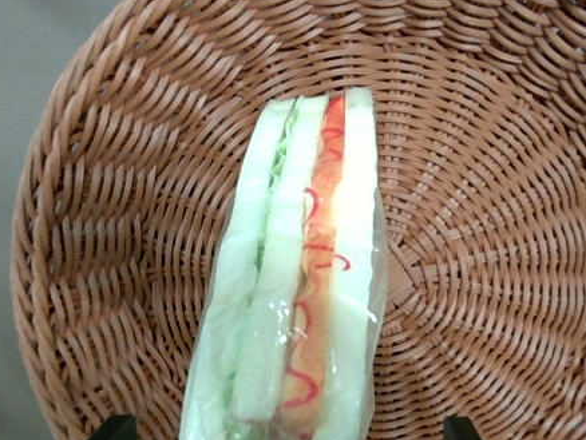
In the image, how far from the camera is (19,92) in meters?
0.262

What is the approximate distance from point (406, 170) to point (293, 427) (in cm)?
13.7

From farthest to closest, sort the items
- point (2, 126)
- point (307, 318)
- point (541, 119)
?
point (2, 126) > point (541, 119) > point (307, 318)

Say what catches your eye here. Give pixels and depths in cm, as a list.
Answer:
- sandwich (296, 293): 15.7 cm
- basket (570, 238): 23.0 cm

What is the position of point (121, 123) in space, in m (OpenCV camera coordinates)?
(-0.070, -0.039, 0.222)

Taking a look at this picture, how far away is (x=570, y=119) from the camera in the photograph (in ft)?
0.747

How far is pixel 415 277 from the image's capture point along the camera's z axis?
23.8 cm

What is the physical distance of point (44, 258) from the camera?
21.3cm

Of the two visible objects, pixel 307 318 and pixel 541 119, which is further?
pixel 541 119

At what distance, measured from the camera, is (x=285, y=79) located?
0.240 m

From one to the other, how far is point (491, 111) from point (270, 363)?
159mm

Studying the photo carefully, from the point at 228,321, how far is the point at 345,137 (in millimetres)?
86

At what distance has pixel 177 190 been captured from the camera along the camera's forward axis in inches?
9.74

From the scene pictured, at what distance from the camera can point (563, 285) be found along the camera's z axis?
232 mm

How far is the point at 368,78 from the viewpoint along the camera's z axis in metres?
0.235

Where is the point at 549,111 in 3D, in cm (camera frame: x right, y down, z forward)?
(11.7, -4.9, 23.1)

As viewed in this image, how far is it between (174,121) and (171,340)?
0.103 m

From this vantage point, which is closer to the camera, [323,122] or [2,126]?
[323,122]
